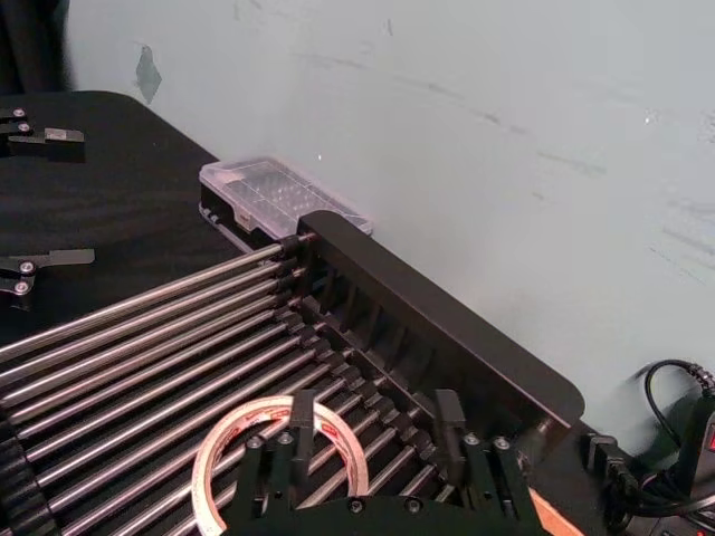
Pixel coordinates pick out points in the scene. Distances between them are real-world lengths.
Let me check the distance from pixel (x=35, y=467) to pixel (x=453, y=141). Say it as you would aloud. Three hundred thirty-one millimetres.
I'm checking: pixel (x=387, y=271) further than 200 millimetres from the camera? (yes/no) Yes.
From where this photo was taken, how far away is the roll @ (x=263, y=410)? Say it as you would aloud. Two hundred sixty millimetres.
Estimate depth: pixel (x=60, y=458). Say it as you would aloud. Two hundred thirty-six millimetres.
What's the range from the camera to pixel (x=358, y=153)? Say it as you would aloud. Four hundred two millimetres.
